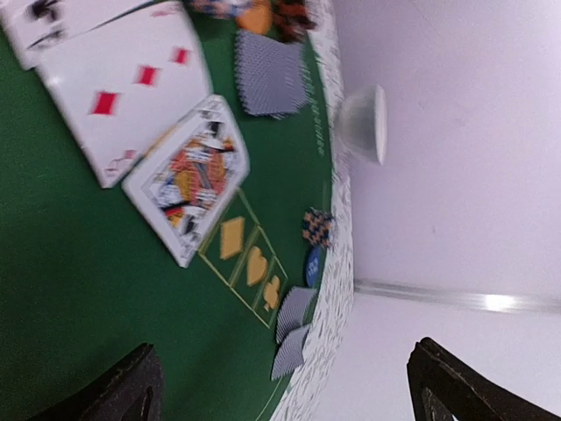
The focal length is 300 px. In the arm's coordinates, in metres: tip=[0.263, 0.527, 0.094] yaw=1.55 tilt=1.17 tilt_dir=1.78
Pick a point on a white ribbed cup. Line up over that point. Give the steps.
White ribbed cup: at (364, 123)
Spot straight below the gripper: (132, 307)
Gap right in the picture: about 0.327 m
Gap up in the picture: about 0.095 m
Picture right, in the arm's axes = (cos(yaw), sin(yaw)) = (cos(1.55), sin(1.55)) = (0.021, 1.000)
Picture up, in the arm's axes = (-sin(yaw), cos(yaw)) = (-1.000, 0.021)
Move = gap right * picture right + gap up * picture up = 0.327 * (0.021, 1.000) + 0.095 * (-1.000, 0.021) = (-0.088, 0.329) m
New position = tip + move = (0.263, 0.527) + (-0.088, 0.329) = (0.175, 0.856) m
Length of the move = sqrt((-0.088)^2 + 0.329^2) = 0.341 m
Lined up already (within 0.02 m)? 0.341 >= 0.02, so no
